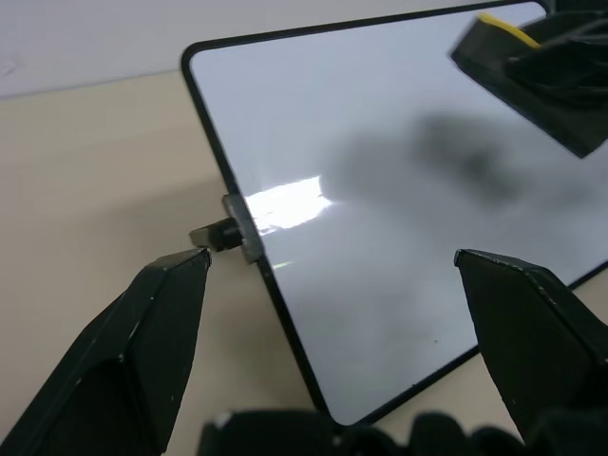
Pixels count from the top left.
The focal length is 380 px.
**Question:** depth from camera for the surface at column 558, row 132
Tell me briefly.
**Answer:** Looking through the camera, the surface at column 558, row 132 is about 13.9 cm away.

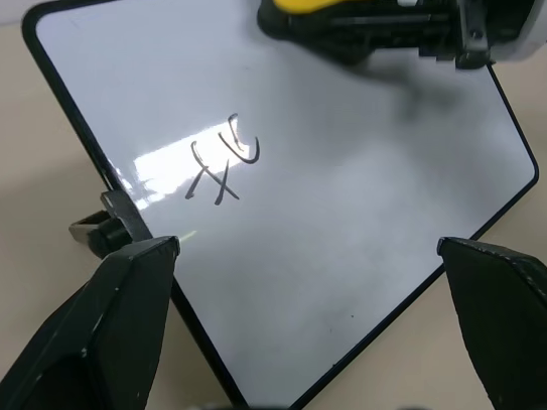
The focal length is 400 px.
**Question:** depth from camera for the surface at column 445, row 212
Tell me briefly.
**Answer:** Looking through the camera, the surface at column 445, row 212 is about 22.5 cm away.

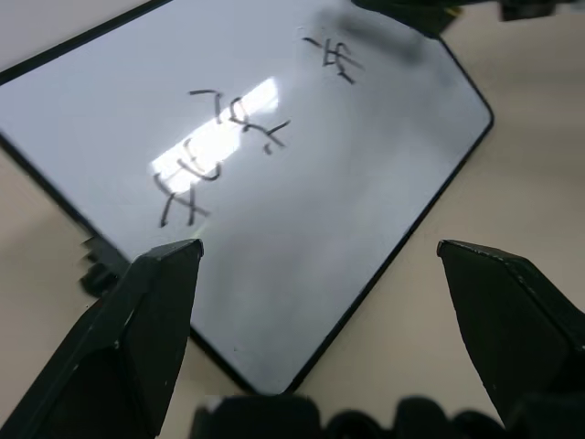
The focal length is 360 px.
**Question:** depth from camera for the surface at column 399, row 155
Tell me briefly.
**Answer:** Looking through the camera, the surface at column 399, row 155 is about 26.2 cm away.

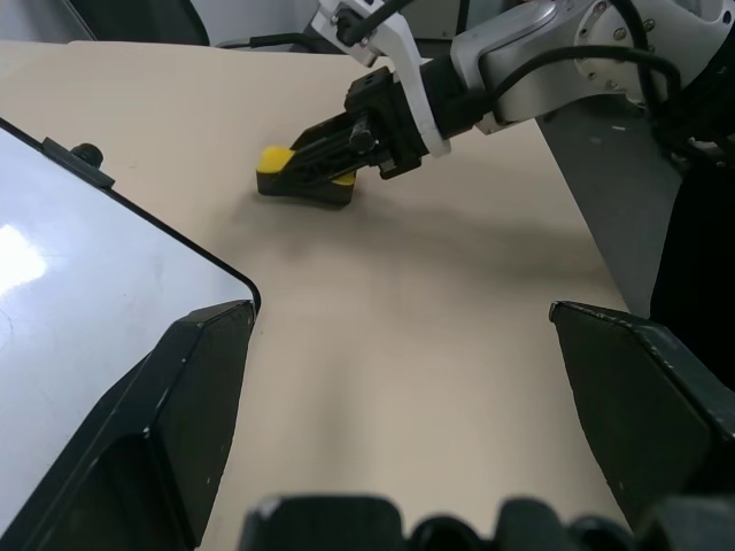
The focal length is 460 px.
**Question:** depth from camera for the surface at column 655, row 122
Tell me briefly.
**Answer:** Looking through the camera, the surface at column 655, row 122 is about 26.2 cm away.

